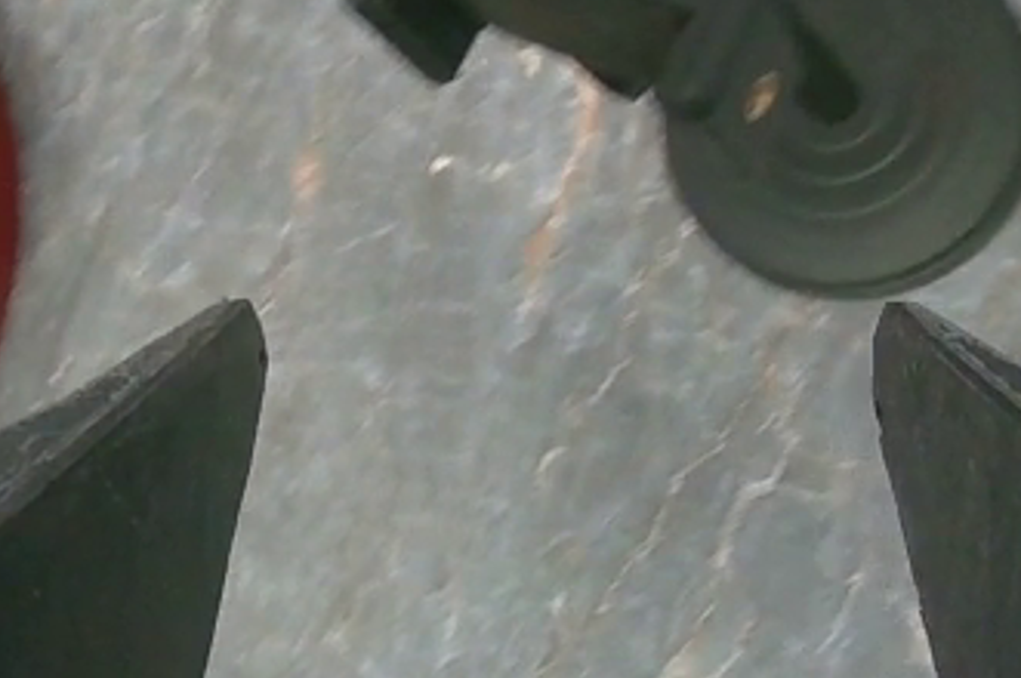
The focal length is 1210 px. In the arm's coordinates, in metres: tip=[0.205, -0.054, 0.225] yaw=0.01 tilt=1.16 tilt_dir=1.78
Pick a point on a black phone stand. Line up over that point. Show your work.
Black phone stand: pixel (818, 106)
Spot straight below the gripper: (892, 417)
Gap right in the picture ≈ -0.010 m
Gap up in the picture ≈ 0.087 m
Picture right, in the arm's axes = (cos(yaw), sin(yaw)) = (cos(0.01), sin(0.01)) = (1.000, 0.010)
Picture up, in the arm's axes = (-sin(yaw), cos(yaw)) = (-0.010, 1.000)
Move = gap right · picture right + gap up · picture up = -0.010 · (1.000, 0.010) + 0.087 · (-0.010, 1.000) = (-0.011, 0.087) m
New position = tip + move = (0.205, -0.054) + (-0.011, 0.087) = (0.194, 0.033) m
Length of the move = √((-0.011)² + 0.087²) = 0.088 m
Lined up to begin with (within 0.02 m)? 0.088 ≥ 0.02, so no
